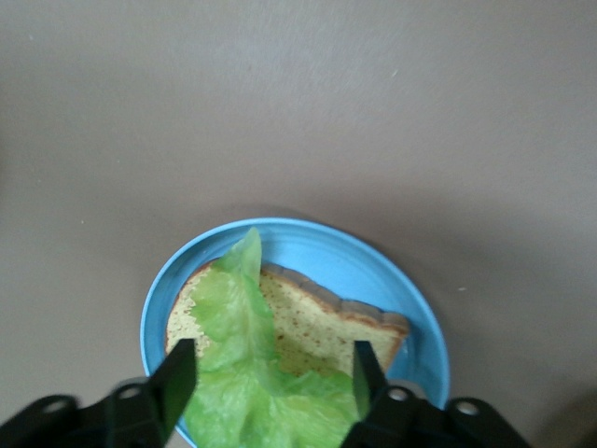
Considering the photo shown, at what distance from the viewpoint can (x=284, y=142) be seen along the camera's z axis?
215 mm

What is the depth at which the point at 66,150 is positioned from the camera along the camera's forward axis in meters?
0.248

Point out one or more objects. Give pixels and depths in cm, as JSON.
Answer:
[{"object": "ruffled green lettuce leaf", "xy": [238, 374], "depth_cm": 21.8}, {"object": "plate", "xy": [373, 266], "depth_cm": 20.9}]

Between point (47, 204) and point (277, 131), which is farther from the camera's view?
point (47, 204)

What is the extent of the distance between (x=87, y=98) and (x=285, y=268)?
6.75 inches

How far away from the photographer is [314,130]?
0.210 meters

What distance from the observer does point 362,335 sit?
213 mm

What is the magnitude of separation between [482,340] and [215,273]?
16.8 cm

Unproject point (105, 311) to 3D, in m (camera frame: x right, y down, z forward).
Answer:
(-0.150, 0.066, 0.276)

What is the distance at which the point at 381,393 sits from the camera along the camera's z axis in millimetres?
112

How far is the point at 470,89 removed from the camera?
18.9 cm

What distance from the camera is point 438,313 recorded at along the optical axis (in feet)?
0.731

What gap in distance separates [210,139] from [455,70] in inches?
5.68

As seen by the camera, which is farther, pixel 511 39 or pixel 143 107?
pixel 143 107

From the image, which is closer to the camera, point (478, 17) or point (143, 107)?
point (478, 17)

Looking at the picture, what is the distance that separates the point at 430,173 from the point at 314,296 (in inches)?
3.81

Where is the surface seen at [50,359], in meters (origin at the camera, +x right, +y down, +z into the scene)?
(-0.211, 0.113, 0.301)

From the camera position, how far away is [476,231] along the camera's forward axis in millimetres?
206
